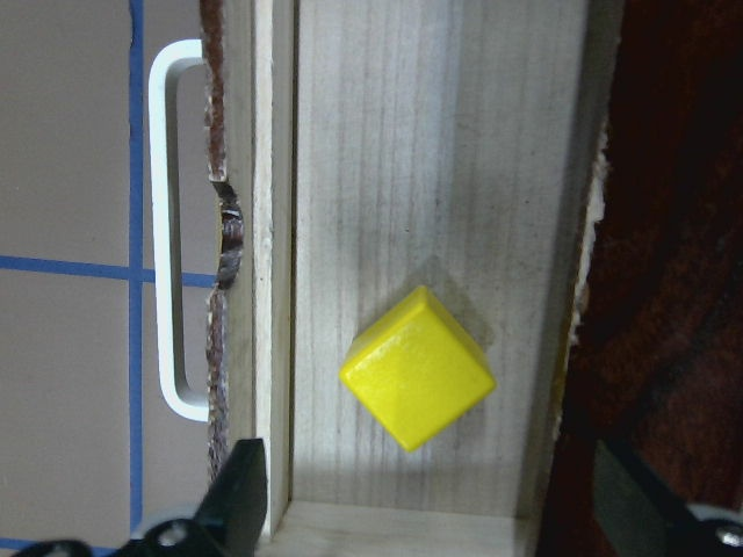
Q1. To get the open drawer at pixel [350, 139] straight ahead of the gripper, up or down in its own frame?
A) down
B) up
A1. B)

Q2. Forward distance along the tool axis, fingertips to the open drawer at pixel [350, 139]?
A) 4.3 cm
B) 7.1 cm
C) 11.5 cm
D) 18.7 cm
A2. C)

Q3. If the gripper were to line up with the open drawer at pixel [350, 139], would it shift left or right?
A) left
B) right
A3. A)

